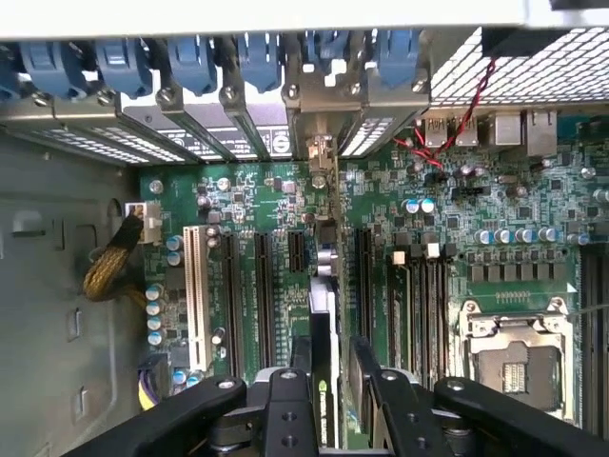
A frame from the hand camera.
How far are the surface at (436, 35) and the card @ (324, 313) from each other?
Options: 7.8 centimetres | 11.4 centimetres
11.4 centimetres
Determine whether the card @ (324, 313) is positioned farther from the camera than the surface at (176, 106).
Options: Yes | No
Yes
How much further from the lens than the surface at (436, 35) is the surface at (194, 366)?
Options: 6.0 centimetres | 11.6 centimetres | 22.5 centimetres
11.6 centimetres
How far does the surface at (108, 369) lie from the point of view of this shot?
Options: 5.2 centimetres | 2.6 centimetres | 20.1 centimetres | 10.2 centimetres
20.1 centimetres
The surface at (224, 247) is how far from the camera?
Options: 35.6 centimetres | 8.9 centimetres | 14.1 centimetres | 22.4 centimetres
22.4 centimetres
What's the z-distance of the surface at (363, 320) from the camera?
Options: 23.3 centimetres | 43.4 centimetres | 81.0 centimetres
23.3 centimetres
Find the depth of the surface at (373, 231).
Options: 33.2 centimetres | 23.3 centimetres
23.3 centimetres
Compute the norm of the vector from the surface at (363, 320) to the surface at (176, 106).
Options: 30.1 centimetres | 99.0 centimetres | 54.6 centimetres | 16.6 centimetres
16.6 centimetres
